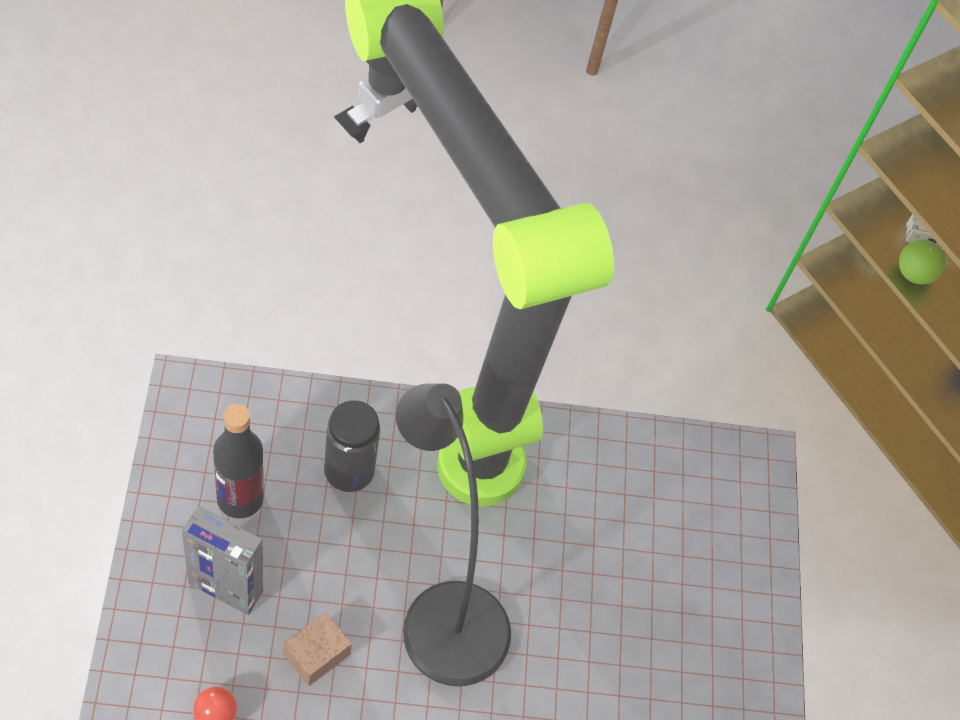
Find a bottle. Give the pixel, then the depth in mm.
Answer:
(238, 465), 1836 mm

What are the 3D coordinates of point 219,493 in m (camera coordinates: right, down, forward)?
(-0.328, 0.168, 1.922)

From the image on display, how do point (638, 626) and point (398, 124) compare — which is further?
point (398, 124)

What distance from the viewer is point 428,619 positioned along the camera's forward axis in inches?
75.06

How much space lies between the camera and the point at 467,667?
1882 mm

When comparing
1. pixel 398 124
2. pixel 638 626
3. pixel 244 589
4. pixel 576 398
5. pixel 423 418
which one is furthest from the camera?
pixel 398 124

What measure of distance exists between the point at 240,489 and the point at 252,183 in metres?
1.494

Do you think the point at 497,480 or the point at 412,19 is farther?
the point at 497,480

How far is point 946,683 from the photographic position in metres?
2.888

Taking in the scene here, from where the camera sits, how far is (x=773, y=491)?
6.804 feet

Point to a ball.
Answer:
[215, 704]

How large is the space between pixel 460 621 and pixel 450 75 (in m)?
0.657

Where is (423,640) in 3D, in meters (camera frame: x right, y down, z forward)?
(-0.070, 0.348, 1.892)

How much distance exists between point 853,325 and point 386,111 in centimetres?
137.6

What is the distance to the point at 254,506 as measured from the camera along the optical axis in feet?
6.393

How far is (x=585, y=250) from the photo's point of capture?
1.518 meters

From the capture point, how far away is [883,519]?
3.046 meters

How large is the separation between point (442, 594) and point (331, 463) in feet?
0.714

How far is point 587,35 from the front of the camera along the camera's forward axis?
3588 mm
